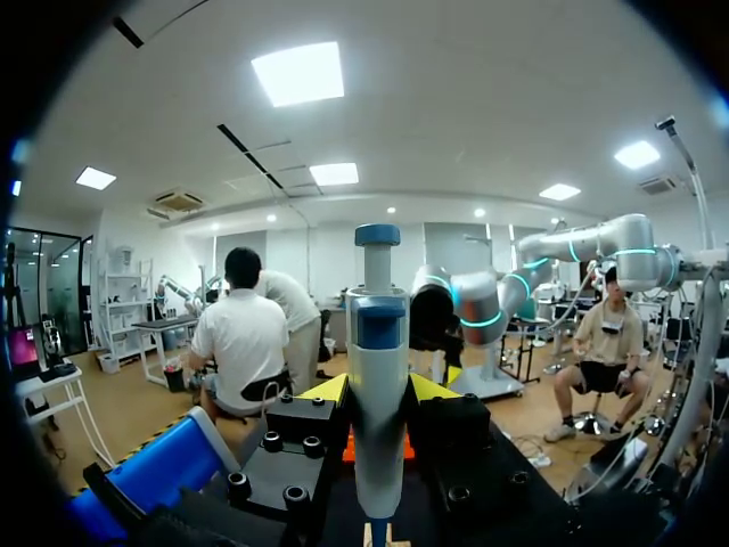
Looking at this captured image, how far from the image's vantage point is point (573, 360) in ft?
8.03

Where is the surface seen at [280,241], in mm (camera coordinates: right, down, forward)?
(-2231, -1022, 5314)

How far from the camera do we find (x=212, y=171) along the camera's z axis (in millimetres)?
2265

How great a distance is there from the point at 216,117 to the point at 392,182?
8.638 ft

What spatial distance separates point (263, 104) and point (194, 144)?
940 mm

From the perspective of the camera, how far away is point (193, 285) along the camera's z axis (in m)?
4.55

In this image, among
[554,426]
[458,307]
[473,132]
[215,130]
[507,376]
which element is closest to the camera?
[458,307]

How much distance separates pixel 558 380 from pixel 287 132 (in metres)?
3.08

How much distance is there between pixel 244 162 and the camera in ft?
7.46

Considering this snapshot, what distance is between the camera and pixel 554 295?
382.4 cm

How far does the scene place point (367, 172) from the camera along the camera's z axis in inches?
119.90

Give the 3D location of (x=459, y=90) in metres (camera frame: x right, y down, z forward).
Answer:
(0.658, -1.529, 1.364)

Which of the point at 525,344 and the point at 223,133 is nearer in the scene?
the point at 223,133

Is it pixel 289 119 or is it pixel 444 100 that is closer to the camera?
pixel 444 100

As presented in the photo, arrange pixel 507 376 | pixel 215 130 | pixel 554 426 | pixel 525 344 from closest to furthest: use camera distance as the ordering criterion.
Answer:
pixel 554 426 → pixel 215 130 → pixel 507 376 → pixel 525 344

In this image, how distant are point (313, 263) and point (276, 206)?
1806 millimetres

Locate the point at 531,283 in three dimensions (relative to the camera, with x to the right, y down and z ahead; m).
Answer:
(0.469, -0.004, 0.624)

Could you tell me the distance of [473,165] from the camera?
274.3cm

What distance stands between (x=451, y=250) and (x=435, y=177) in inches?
101.63

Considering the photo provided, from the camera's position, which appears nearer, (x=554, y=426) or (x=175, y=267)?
(x=554, y=426)

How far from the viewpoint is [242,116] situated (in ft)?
4.80

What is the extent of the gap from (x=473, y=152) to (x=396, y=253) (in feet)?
10.53

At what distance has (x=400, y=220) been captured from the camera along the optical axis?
17.400 ft
